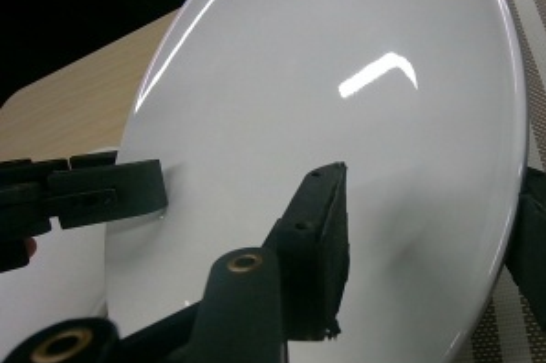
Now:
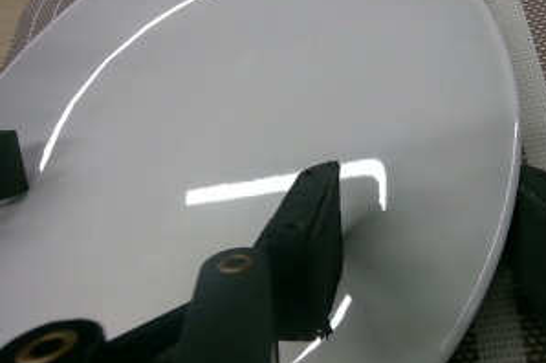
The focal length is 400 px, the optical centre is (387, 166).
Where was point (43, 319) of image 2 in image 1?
hidden
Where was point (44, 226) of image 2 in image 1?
hidden
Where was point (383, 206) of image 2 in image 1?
hidden
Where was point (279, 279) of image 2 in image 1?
on the gripper
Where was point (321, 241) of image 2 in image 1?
on the gripper
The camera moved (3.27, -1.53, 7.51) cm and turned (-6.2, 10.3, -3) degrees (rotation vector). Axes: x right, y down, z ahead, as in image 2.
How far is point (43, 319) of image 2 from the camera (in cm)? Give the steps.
Same point in image 1: hidden, so can't triangulate
Depth by eye ≈ 11.6 cm
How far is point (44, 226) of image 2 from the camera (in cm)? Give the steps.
Same point in image 1: hidden, so can't triangulate
Depth by eye ≈ 13.7 cm
